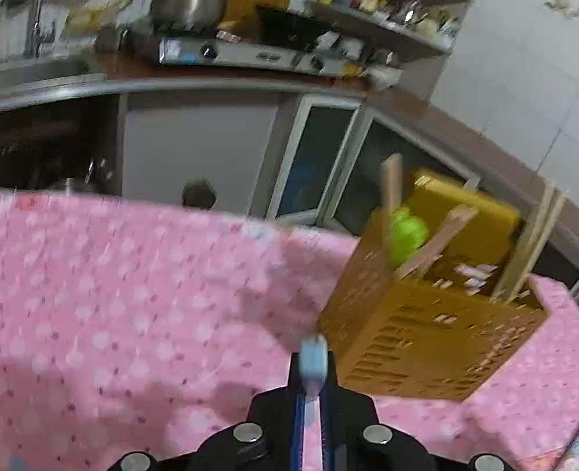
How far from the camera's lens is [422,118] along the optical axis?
4.117 feet

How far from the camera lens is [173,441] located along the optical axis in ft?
0.665

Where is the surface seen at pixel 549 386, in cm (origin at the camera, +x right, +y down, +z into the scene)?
(32.8, 18.2, 33.5)

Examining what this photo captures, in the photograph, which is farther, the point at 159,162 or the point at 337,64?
the point at 337,64

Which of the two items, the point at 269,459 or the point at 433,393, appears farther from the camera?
the point at 433,393

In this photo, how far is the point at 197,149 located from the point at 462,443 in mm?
1062

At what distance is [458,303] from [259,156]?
115.9 centimetres

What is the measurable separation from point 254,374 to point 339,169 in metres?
1.319

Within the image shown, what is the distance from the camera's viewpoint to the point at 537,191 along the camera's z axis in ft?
3.430

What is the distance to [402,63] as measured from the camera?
68.24 inches

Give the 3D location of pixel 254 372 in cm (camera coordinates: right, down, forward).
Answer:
(-2.9, 10.6, 26.5)

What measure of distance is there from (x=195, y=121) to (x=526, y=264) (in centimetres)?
97.9

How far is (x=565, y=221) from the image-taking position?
89.4cm

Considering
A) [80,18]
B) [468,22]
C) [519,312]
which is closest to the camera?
[519,312]

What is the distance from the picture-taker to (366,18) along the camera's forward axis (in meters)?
1.412

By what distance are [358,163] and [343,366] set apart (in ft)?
4.196

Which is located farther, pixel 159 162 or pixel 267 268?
pixel 159 162

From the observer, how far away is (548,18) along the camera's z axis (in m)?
1.084

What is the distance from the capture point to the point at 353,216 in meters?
1.533

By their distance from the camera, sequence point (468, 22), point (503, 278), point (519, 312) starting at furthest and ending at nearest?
point (468, 22) → point (503, 278) → point (519, 312)

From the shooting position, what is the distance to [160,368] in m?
0.243

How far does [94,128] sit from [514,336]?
1042mm

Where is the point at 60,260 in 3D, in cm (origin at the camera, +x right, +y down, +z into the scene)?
(-22.0, 1.8, 29.3)
